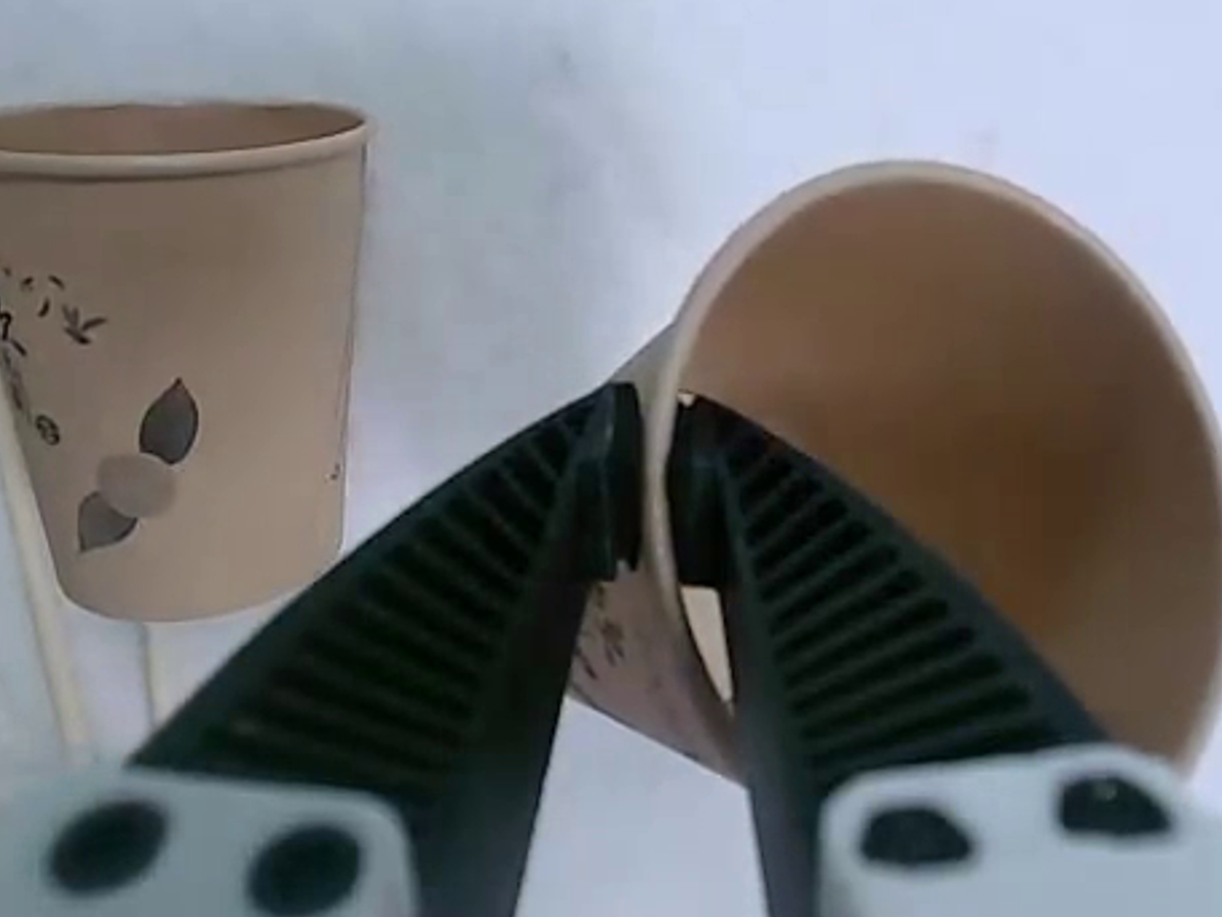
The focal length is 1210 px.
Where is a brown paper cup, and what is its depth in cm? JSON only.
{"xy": [167, 253], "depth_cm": 19.5}
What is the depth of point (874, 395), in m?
0.207
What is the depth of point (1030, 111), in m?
0.259
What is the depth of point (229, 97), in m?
0.259
